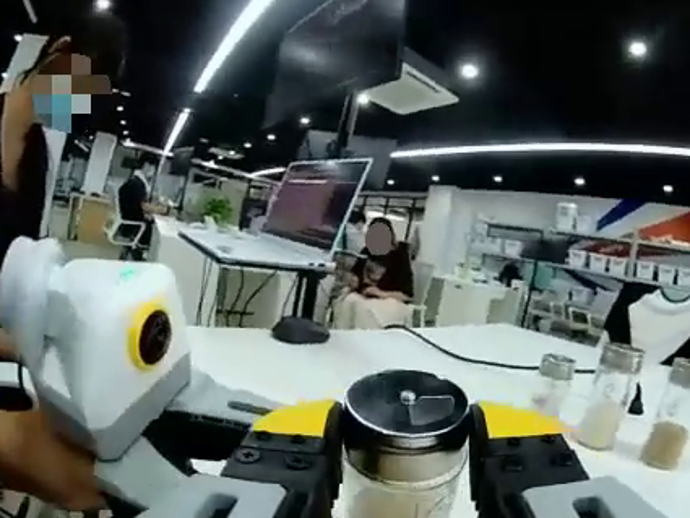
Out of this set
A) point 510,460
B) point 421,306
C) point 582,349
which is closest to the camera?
point 510,460

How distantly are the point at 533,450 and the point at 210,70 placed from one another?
14.630 ft

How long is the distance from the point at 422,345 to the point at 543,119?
3.852 m

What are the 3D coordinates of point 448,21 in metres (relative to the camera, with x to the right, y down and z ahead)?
(0.781, -1.996, 2.277)

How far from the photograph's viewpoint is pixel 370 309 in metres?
1.993

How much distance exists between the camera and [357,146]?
2005 mm

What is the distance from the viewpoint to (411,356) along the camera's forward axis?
0.580 m

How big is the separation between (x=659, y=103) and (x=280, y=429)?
12.724 feet

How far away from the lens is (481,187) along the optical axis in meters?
5.764

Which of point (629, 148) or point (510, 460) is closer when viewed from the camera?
point (510, 460)

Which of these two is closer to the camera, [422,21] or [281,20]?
[422,21]

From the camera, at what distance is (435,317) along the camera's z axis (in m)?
3.486

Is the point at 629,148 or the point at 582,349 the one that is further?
the point at 629,148

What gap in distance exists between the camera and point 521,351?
714 millimetres

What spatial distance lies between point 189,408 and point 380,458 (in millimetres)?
97

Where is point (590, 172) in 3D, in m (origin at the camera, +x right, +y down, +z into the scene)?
(3.730, -1.348, 4.186)

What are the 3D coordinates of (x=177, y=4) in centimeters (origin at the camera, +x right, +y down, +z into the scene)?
(-188.3, -254.4, 249.6)

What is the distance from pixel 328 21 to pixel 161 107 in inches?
241.19

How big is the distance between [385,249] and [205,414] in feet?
7.545

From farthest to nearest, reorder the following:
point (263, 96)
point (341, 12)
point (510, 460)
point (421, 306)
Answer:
point (263, 96), point (421, 306), point (341, 12), point (510, 460)

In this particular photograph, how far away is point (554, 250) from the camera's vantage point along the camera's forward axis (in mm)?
3280

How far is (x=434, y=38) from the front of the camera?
100.81 inches

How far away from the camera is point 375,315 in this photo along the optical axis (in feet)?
6.511
